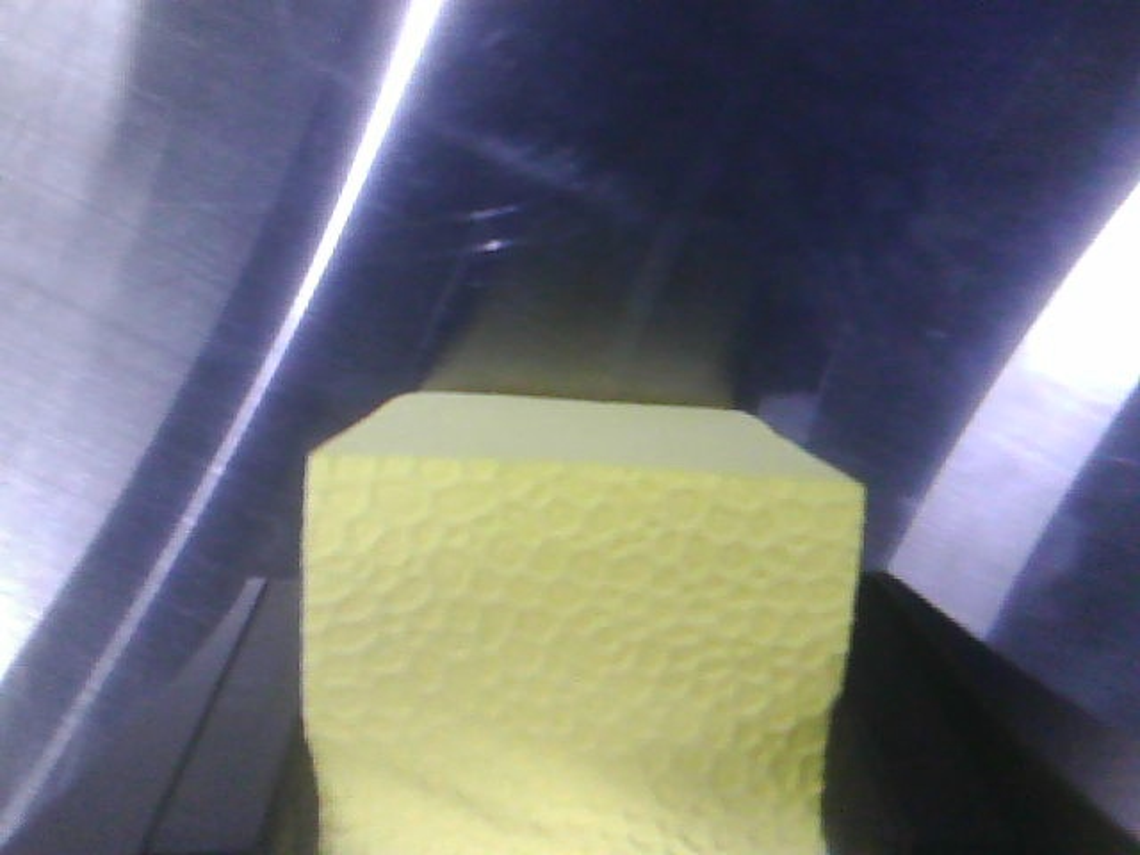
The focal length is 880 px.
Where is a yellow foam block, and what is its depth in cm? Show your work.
Location: (579, 606)
Endpoints: (303, 624), (848, 624)
Size in the image = 848 - 303 = 545 px
Actual size ≈ 5.1 cm
Distance from the camera = focal length * actual size / size in the image = 880 * 5.1 / 545 = 8.2 cm
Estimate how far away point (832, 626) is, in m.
0.085
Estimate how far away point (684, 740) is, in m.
0.084
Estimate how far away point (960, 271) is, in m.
0.154
